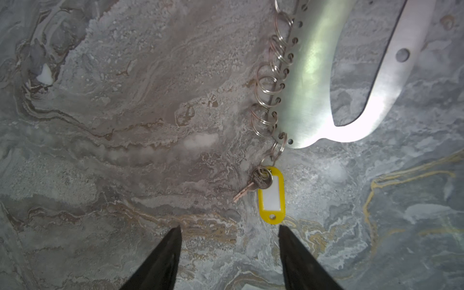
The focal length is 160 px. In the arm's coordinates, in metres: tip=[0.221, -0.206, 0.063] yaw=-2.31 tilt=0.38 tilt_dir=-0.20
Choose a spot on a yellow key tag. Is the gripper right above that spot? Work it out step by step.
Yellow key tag: pixel (271, 196)
Spot straight below the gripper: (240, 193)
Gap right in the picture ≈ 0.027 m
Gap up in the picture ≈ 0.002 m
Picture right, in the arm's axes = (cos(yaw), sin(yaw)) = (cos(-2.31), sin(-2.31)) = (-0.674, -0.739)
Picture up, in the arm's axes = (-sin(yaw), cos(yaw)) = (0.739, -0.674)
Move = gap right × picture right + gap up × picture up = 0.027 × (-0.674, -0.739) + 0.002 × (0.739, -0.674) = (-0.017, -0.021) m
Target = tip + move = (0.221, -0.206) + (-0.017, -0.021) = (0.204, -0.227) m
Length of the move = √((-0.017)² + (-0.021)²) = 0.027 m
Lined up (within 0.02 m)? 0.027 ≥ 0.02, so no
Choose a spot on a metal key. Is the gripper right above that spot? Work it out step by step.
Metal key: pixel (261, 182)
Spot straight below the gripper: (240, 193)
Gap right in the picture ≈ 0.018 m
Gap up in the picture ≈ 0.013 m
Picture right, in the arm's axes = (cos(yaw), sin(yaw)) = (cos(-2.31), sin(-2.31)) = (-0.674, -0.739)
Picture up, in the arm's axes = (-sin(yaw), cos(yaw)) = (0.739, -0.674)
Move = gap right × picture right + gap up × picture up = 0.018 × (-0.674, -0.739) + 0.013 × (0.739, -0.674) = (-0.003, -0.022) m
Target = tip + move = (0.221, -0.206) + (-0.003, -0.022) = (0.218, -0.228) m
Length of the move = √((-0.003)² + (-0.022)²) = 0.022 m
Lined up (within 0.02 m)? 0.022 ≥ 0.02, so no
